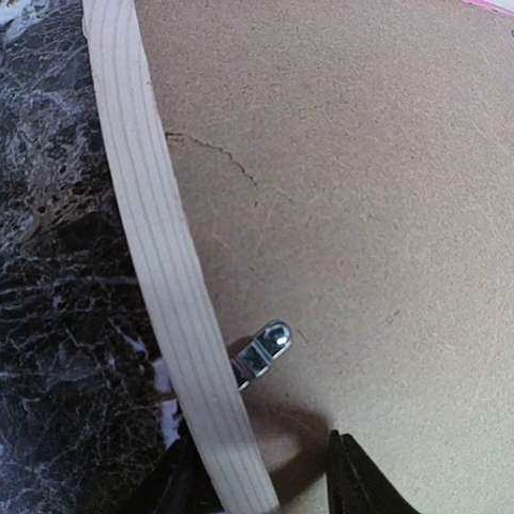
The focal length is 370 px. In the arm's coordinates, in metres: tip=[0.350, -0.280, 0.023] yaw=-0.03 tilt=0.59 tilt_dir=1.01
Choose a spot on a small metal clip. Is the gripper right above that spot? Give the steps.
Small metal clip: at (251, 363)
Spot straight below the gripper: (262, 451)
Error right in the picture ≈ -0.002 m
Error up in the picture ≈ 0.026 m
Picture right, in the arm's axes = (cos(yaw), sin(yaw)) = (cos(-0.03), sin(-0.03)) = (1.000, -0.030)
Picture up, in the arm's axes = (-sin(yaw), cos(yaw)) = (0.030, 1.000)
Move = error right · picture right + error up · picture up = -0.002 · (1.000, -0.030) + 0.026 · (0.030, 1.000) = (-0.001, 0.026) m
Goal = tip + move = (0.350, -0.280) + (-0.001, 0.026) = (0.349, -0.254) m
Length of the move = √((-0.001)² + 0.026²) = 0.026 m
Lined up (within 0.02 m)? 0.026 ≥ 0.02, so no
